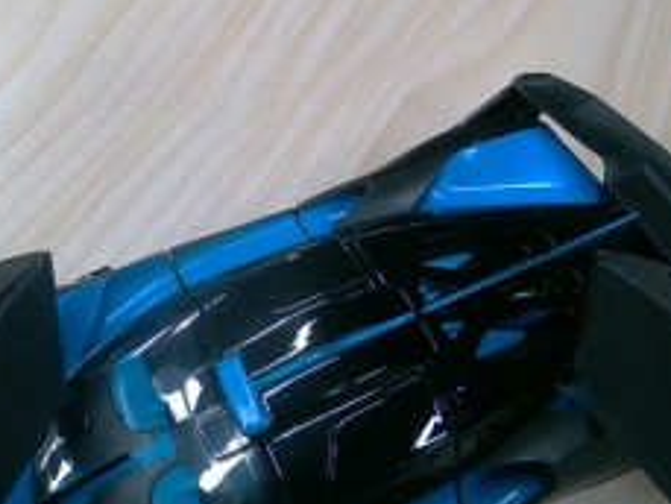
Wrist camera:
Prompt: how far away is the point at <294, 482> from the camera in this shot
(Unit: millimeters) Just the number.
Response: 87

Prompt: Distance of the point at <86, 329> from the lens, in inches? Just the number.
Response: 3.9

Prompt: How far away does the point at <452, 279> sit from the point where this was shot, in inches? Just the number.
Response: 4.1

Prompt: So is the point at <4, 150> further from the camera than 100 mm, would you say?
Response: yes

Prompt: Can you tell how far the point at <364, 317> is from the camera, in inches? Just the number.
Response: 3.8

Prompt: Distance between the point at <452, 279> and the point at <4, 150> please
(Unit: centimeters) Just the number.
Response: 10.7

